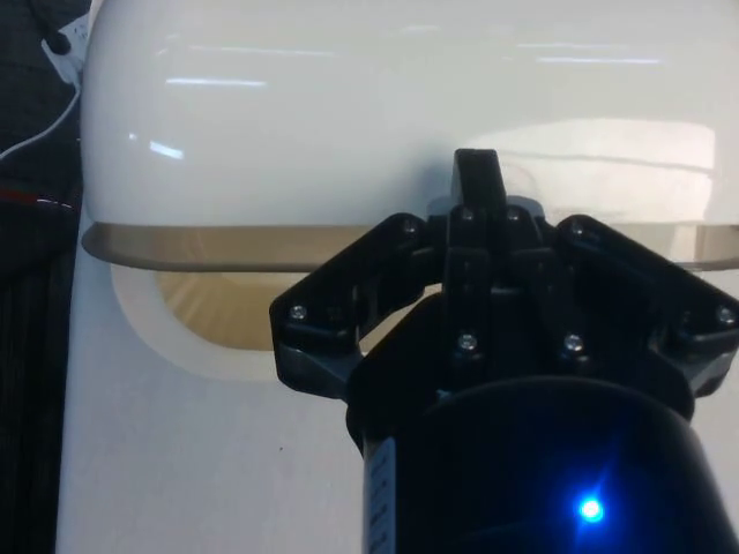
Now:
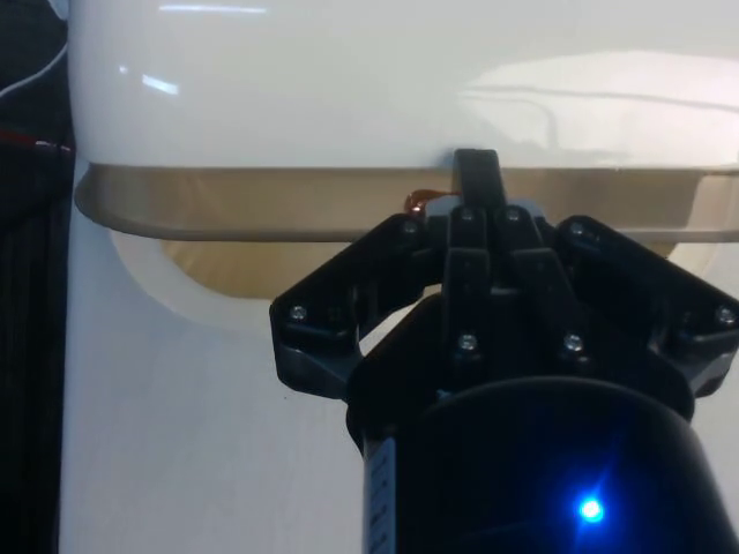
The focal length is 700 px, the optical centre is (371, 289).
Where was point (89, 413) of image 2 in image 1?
[86, 465]
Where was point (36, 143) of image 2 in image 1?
[37, 201]
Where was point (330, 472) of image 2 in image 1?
[325, 523]
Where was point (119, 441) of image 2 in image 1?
[115, 493]
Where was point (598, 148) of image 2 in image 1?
[572, 204]
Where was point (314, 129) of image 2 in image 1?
[308, 188]
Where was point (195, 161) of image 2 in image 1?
[198, 217]
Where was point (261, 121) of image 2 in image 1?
[259, 181]
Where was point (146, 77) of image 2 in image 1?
[153, 144]
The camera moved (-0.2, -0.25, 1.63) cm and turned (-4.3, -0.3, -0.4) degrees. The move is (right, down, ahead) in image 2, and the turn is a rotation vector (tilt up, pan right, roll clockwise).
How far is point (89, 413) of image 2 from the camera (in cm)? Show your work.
In image 1: (86, 465)
Lens distortion: small
Without the rotation = (86, 465) rotated by (4.3, 0.3, 0.4) degrees = (94, 408)
Disparity in x = 94 - 89 = 5 px, too small to triangulate
Depth by eye: about 59.1 cm
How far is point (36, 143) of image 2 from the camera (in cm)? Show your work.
In image 1: (37, 201)
Lens distortion: small
Without the rotation = (37, 201) rotated by (4.3, 0.3, 0.4) degrees = (38, 145)
Disparity in x = 38 - 36 = 2 px, too small to triangulate
Depth by eye: about 127.8 cm
